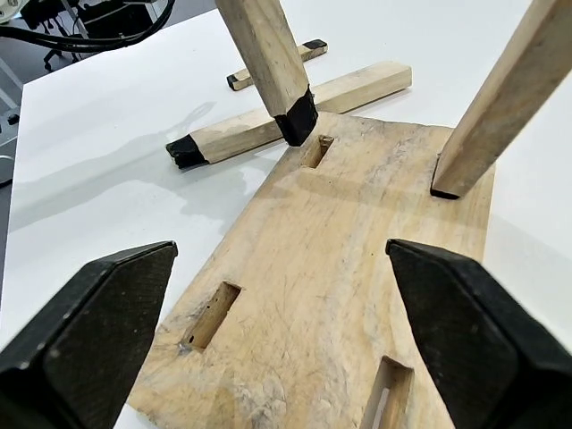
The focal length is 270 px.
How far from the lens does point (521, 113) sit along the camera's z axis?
0.12m

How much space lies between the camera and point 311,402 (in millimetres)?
108

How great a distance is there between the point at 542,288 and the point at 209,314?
179 millimetres

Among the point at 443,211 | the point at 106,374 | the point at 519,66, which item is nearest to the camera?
the point at 106,374

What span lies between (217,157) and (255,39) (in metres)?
0.11

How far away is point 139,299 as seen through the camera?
77mm

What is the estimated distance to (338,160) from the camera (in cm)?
19.5

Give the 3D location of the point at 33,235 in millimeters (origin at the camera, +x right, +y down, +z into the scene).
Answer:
(-222, 3, 240)

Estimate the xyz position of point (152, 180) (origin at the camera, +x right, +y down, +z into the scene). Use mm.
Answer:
(-124, -49, 257)

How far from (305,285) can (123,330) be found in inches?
3.46

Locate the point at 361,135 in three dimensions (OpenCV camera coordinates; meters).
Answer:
(0.059, -0.073, 0.207)

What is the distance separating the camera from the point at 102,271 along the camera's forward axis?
2.57 inches

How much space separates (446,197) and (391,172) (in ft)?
0.12

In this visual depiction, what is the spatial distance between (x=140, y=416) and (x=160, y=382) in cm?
3.4

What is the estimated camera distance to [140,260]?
0.08 metres

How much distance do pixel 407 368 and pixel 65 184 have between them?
13.21 inches

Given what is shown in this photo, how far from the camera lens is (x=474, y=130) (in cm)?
13.0

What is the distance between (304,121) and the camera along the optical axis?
196 millimetres

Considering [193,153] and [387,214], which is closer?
[387,214]

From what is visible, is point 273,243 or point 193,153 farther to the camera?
point 193,153

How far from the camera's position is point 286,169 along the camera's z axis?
0.20m

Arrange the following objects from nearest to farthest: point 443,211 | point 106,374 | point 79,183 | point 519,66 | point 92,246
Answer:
point 106,374
point 519,66
point 443,211
point 92,246
point 79,183

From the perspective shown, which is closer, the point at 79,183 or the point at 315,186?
the point at 315,186
